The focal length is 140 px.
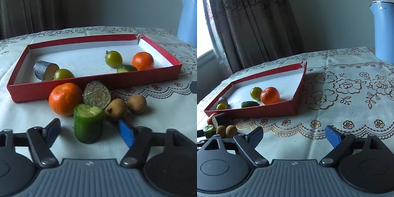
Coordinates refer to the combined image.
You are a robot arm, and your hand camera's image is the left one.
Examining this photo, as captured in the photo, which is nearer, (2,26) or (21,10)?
(2,26)

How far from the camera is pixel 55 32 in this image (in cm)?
52.5

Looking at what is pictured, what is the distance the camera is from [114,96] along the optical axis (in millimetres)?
214

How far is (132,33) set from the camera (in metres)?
0.512

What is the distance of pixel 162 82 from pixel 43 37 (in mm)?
436

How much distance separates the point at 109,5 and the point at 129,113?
3.798 feet

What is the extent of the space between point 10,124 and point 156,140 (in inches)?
6.97

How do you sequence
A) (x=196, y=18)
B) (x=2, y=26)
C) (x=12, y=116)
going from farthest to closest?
(x=2, y=26), (x=196, y=18), (x=12, y=116)

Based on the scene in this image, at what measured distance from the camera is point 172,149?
69mm

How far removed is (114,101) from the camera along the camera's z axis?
0.168 metres

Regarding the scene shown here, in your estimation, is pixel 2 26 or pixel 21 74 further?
pixel 2 26

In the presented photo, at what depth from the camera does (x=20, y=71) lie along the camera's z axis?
0.781 ft

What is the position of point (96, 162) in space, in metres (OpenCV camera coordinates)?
(0.000, 0.032, 0.063)

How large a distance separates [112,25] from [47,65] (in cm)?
110.0

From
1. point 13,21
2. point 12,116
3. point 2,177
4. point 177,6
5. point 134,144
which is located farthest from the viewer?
point 177,6

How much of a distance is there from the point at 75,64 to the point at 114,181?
0.871 feet

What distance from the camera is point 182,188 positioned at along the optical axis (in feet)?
0.130

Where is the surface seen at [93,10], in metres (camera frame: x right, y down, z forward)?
(-0.031, -0.779, 1.065)

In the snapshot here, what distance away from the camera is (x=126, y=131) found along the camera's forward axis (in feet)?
0.373

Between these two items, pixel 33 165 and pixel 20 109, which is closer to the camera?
pixel 33 165

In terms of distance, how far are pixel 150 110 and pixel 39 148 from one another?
162 mm

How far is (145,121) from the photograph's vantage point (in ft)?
0.579

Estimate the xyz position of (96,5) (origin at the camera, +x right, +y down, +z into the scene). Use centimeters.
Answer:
(-0.3, -81.6, 102.5)
